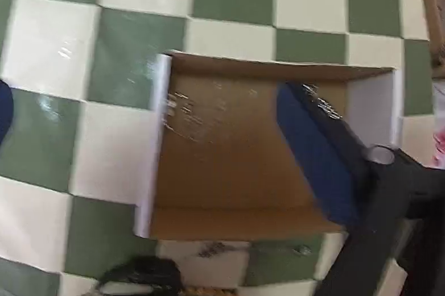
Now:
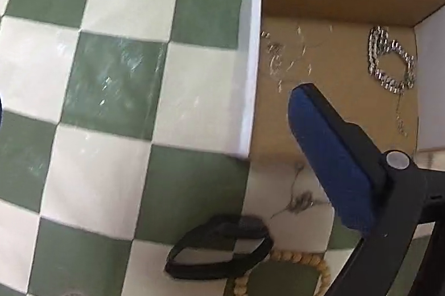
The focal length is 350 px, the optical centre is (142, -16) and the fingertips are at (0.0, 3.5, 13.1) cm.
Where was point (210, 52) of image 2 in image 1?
[125, 111]
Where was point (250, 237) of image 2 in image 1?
[165, 276]
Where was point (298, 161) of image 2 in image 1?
[205, 219]
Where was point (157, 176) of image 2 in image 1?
[79, 223]
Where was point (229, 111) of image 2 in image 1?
[143, 168]
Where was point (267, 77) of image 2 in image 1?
[181, 140]
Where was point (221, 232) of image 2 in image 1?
[140, 270]
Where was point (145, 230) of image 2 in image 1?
[72, 266]
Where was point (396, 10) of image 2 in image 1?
[326, 73]
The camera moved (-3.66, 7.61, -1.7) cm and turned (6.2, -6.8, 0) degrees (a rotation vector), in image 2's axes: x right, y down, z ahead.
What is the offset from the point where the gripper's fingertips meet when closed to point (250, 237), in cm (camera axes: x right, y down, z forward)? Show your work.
In image 1: (165, 276)
Lens distortion: too large to triangulate
Estimated depth ≈ 19.4 cm
Right of the camera ≈ 7.8 cm
Down from the camera ≈ 18.3 cm
Offset = (right, down, depth) − fingertips = (7.8, 18.3, 19.4) − (0.0, 3.5, 13.1) = (7.8, 14.8, 6.3) cm
Would closing now pinch that exact spot? no
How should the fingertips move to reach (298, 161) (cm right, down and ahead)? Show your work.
In image 1: (205, 219)
Lens distortion: too large to triangulate
Estimated depth ≈ 22.4 cm
Right of the camera ≈ 12.0 cm
Down from the camera ≈ 13.6 cm
Offset = (right, down, depth) − fingertips = (12.0, 13.6, 22.4) − (0.0, 3.5, 13.1) = (12.0, 10.1, 9.3) cm
Would closing now pinch that exact spot? no
